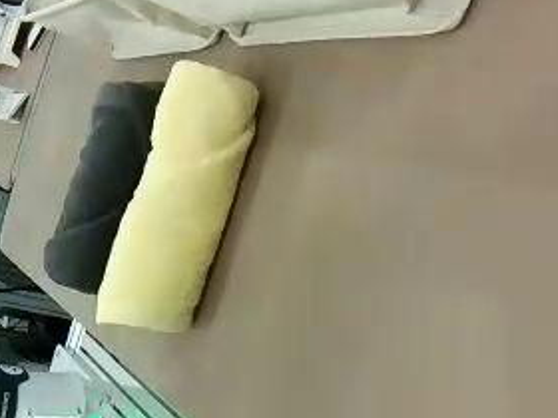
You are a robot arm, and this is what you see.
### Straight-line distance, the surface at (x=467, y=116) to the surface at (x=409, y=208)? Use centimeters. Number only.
6.5

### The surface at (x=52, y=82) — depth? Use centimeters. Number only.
109.9

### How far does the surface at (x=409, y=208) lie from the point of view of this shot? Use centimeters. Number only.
43.0

